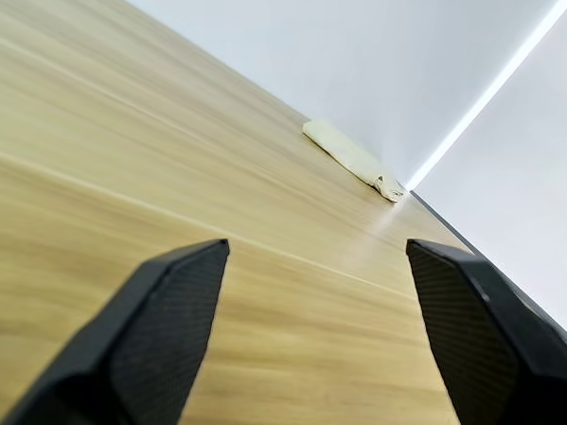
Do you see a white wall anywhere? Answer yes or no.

yes

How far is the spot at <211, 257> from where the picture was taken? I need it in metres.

0.086

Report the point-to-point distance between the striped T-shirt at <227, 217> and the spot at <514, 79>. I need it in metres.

not in view

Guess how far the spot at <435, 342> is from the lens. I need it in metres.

0.078

